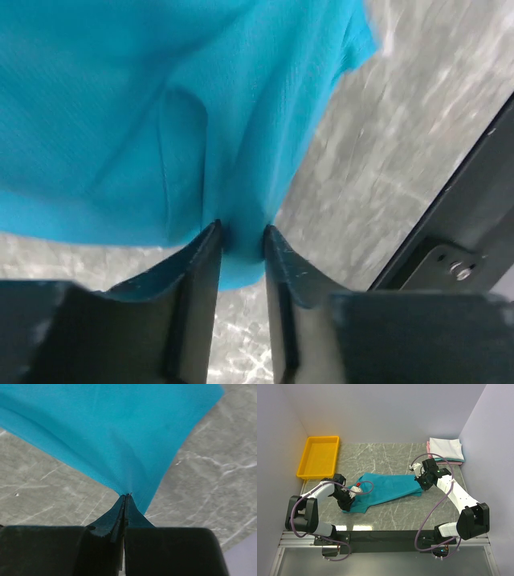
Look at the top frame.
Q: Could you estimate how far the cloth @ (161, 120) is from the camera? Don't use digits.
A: Thirteen centimetres
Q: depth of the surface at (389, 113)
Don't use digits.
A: Sixteen centimetres
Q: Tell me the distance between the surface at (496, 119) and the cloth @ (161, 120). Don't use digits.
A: Nineteen centimetres
